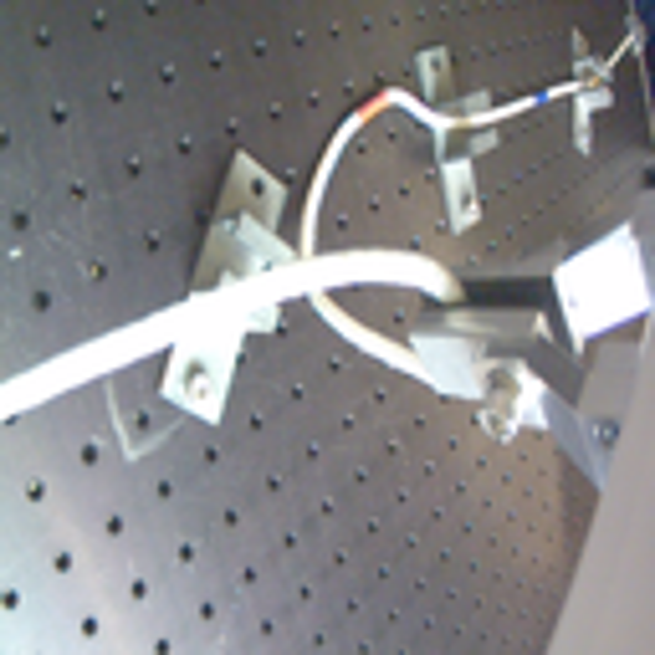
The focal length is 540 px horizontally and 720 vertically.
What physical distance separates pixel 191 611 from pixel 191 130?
0.532 feet

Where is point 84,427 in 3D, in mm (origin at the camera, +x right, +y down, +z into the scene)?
(-95, 30, 199)

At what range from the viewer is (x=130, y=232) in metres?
0.211

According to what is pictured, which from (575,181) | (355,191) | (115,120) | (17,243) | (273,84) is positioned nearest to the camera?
(17,243)

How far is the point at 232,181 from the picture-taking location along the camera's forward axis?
0.236 metres

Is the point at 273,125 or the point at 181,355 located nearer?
the point at 181,355

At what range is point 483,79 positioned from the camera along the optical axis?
0.357m

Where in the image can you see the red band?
[370,104]

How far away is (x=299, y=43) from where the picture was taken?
0.874ft

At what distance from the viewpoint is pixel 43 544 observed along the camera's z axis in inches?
7.40

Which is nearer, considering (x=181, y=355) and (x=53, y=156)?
(x=53, y=156)

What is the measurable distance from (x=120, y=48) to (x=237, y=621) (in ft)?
0.665

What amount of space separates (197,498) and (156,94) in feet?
0.439

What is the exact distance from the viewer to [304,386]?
0.265 meters

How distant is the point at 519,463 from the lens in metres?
0.384

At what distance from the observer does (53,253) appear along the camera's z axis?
192mm

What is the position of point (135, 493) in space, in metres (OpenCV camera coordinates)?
(-0.078, 0.053, 0.212)

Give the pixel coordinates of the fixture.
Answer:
[232,284]

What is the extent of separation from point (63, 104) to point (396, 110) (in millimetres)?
186
